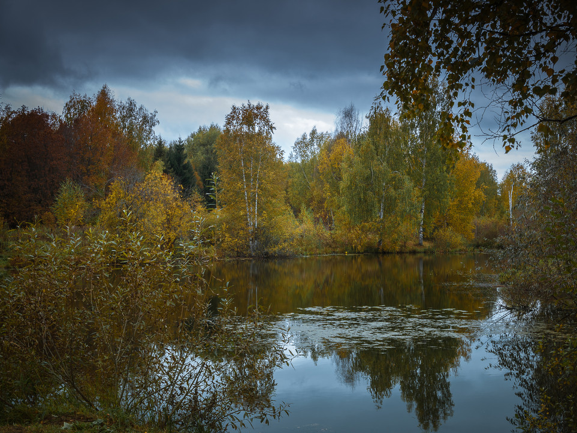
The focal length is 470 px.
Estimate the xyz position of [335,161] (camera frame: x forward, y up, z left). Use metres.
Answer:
(50.37, 5.95, -5.08)

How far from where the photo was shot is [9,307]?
553 centimetres

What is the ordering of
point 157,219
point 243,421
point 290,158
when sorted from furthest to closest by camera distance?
1. point 290,158
2. point 157,219
3. point 243,421

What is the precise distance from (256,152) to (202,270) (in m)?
28.1

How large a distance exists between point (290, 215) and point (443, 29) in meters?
35.3

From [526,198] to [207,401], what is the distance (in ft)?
30.8

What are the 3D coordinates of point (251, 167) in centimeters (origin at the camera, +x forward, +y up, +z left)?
(3322, 352, 259)

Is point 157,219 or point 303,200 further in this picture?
point 303,200

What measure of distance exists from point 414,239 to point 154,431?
1518 inches

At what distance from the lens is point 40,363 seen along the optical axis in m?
5.56

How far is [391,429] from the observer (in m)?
5.87

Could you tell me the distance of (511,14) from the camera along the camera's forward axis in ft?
13.3

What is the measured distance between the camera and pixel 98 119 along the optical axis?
42.1 m

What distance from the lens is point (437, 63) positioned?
4.88 meters

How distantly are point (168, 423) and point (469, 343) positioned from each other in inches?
267

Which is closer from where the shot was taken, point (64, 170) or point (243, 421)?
point (243, 421)

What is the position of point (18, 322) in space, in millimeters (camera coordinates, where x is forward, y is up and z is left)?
(5520, -1239, 3138)

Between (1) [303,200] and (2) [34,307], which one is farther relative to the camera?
(1) [303,200]

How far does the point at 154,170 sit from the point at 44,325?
25981 mm

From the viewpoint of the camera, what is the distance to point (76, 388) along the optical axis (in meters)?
5.37

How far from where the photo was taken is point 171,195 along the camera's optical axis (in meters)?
29.0

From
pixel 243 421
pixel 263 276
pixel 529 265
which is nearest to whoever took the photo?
pixel 243 421

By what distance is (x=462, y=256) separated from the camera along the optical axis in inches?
1391
